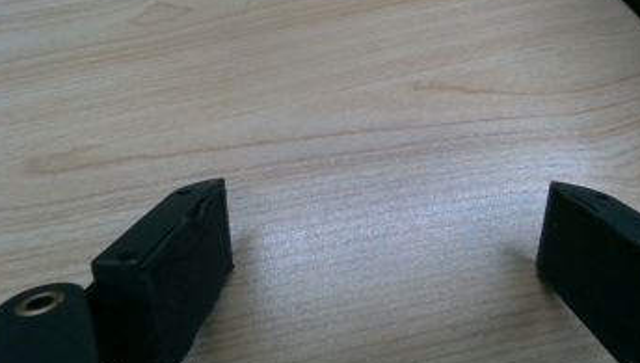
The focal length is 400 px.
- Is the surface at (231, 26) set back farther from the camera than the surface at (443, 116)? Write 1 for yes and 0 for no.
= 1
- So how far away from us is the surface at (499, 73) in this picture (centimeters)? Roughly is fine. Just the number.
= 13
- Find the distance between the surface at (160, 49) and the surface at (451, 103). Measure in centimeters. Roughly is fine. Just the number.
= 10
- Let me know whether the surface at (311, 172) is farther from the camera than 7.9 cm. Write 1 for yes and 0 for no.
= 1
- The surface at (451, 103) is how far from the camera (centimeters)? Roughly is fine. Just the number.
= 12
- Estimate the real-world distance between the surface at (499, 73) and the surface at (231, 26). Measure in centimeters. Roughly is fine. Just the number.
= 9
